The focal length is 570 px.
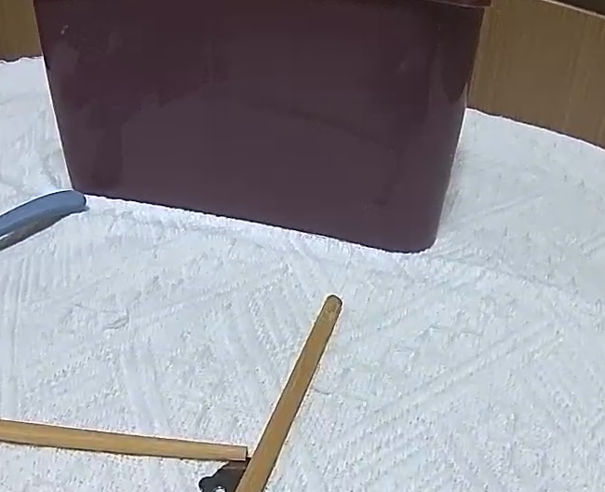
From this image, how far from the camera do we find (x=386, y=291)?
211 millimetres

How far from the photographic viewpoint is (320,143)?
0.705 feet

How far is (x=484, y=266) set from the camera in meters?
0.227

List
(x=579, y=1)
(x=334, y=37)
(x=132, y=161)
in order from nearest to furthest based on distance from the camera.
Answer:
(x=334, y=37)
(x=132, y=161)
(x=579, y=1)

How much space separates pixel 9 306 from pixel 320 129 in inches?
5.32

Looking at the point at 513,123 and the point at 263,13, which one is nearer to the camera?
the point at 263,13

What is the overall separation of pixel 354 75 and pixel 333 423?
0.117m

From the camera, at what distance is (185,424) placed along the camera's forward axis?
0.518ft

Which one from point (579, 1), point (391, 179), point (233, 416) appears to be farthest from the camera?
point (579, 1)

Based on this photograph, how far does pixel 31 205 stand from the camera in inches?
9.39

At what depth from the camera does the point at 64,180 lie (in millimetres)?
279

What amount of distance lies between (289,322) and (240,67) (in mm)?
96

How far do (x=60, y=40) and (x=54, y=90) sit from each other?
0.028 meters

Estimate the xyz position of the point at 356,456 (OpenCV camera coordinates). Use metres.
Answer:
(0.015, 0.058, 0.151)

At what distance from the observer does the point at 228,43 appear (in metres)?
0.202

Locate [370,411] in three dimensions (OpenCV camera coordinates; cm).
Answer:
(2.1, 4.9, 16.5)

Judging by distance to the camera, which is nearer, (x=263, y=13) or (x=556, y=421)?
(x=556, y=421)

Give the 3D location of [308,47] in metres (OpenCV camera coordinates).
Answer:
(0.002, -0.070, 0.194)

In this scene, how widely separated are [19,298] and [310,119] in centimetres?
13.0

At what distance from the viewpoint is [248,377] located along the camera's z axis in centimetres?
17.4

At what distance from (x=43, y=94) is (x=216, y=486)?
349mm

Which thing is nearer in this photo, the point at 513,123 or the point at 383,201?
the point at 383,201

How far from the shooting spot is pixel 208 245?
0.231 metres
